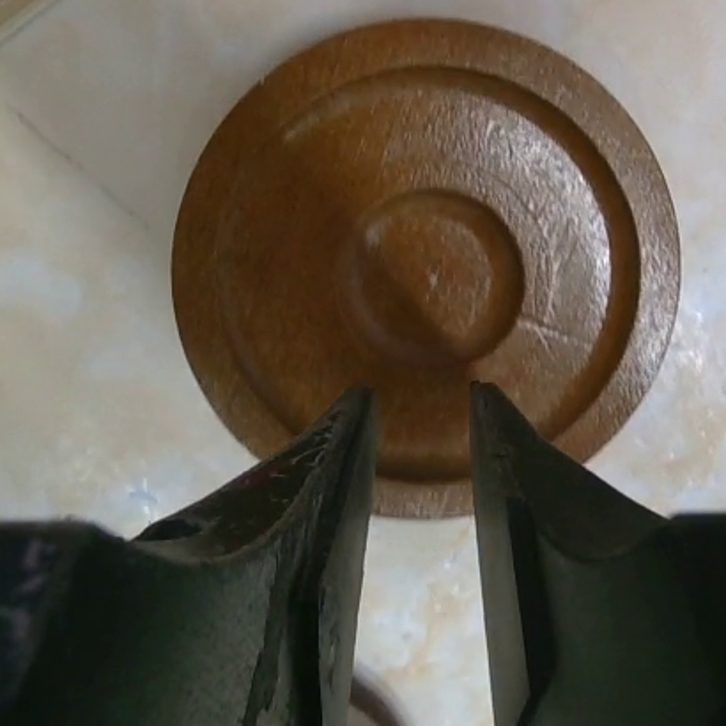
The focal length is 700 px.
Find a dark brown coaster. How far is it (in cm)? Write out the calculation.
Location: (427, 211)
Endpoints: (202, 155), (654, 371)
Span in pixels = sqrt((654 - 202)**2 + (371 - 155)**2) = 501 px
Actual span ~ 11.0 cm
Distance = focal length * actual span / span in pixels = 700 * 11.0 / 501 = 15.4 cm
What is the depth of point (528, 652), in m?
0.071
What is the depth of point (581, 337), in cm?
15.8
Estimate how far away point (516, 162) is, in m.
0.149
